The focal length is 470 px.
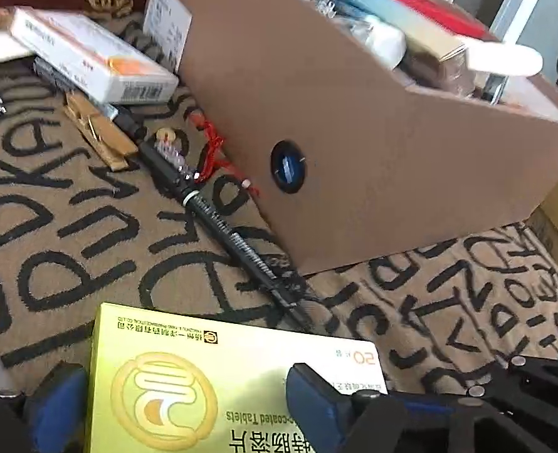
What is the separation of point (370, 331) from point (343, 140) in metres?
0.10

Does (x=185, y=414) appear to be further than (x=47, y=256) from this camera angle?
No

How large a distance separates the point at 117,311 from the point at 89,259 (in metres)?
0.06

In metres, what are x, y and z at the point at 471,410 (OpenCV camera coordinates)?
(0.043, 0.038, 0.089)

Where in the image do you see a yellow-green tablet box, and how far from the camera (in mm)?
[219,400], 140 mm

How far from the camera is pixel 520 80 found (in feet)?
1.28

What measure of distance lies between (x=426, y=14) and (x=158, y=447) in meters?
0.39

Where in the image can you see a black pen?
[221, 228]

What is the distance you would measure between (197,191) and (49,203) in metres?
0.08

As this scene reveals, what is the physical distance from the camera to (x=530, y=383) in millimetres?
171

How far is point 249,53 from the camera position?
23.9 cm

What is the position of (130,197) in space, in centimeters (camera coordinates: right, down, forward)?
(-7.7, -1.6, 23.4)

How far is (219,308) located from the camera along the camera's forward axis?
209 mm

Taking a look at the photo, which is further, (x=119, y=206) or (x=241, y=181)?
(x=241, y=181)

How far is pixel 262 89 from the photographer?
235 millimetres

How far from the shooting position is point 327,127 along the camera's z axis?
20.2 centimetres

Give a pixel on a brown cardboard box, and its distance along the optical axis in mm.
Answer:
(370,130), 182 mm

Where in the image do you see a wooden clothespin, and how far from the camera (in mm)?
(101, 130), 242 mm

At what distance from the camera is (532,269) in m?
0.34

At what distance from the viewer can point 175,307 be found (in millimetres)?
199

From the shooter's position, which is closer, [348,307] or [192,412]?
[192,412]
